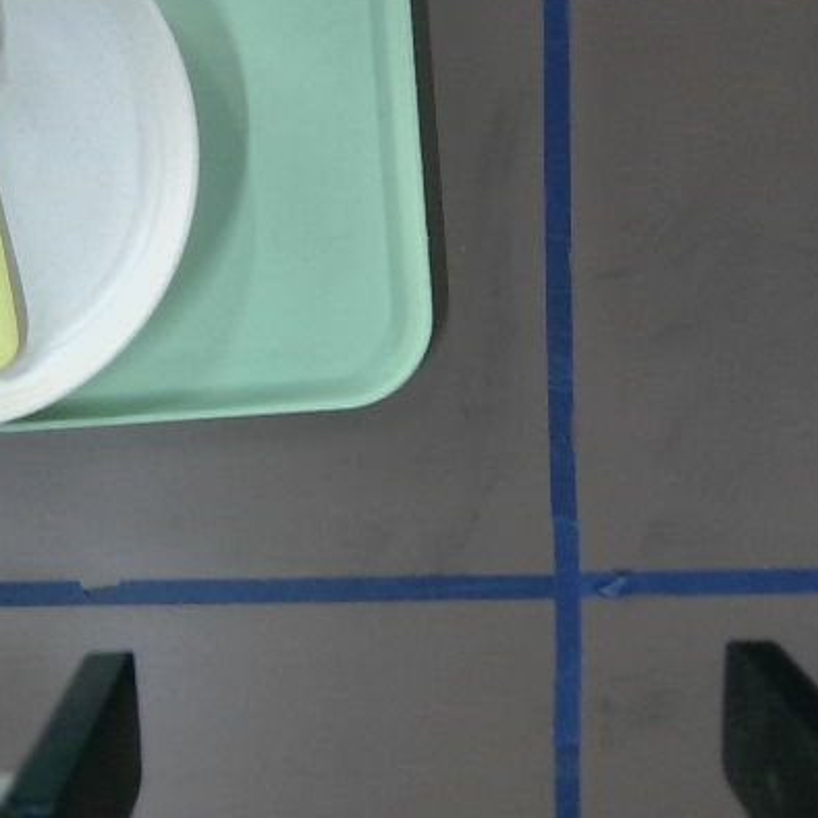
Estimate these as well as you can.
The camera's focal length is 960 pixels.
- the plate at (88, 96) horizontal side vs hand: Left.
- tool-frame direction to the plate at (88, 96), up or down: Up.
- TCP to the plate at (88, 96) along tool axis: 8.4 inches.
